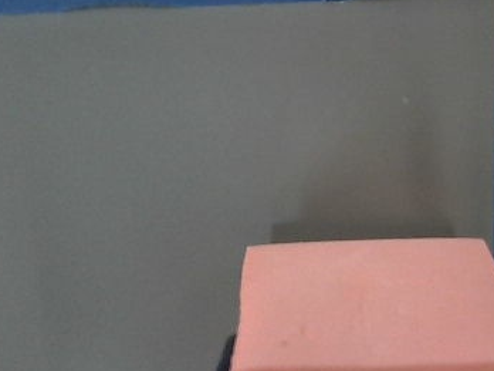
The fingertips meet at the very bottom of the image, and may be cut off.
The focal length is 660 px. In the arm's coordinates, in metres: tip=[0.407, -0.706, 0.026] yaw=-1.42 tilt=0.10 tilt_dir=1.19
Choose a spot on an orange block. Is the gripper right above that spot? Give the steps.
Orange block: at (385, 356)
Spot straight below the gripper: (372, 369)
Error right in the picture ≈ 0.004 m
Error up in the picture ≈ 0.017 m
Picture right, in the arm's axes = (cos(yaw), sin(yaw)) = (cos(-1.42), sin(-1.42)) = (0.150, -0.989)
Picture up, in the arm's axes = (-sin(yaw), cos(yaw)) = (0.989, 0.150)
Move = error right * picture right + error up * picture up = 0.004 * (0.150, -0.989) + 0.017 * (0.989, 0.150) = (0.017, -0.001) m
Target = tip + move = (0.407, -0.706) + (0.017, -0.001) = (0.424, -0.707) m
Length of the move = sqrt(0.017^2 + (-0.001)^2) = 0.017 m
Lined up (within 0.02 m)? 0.017 < 0.02, so yes
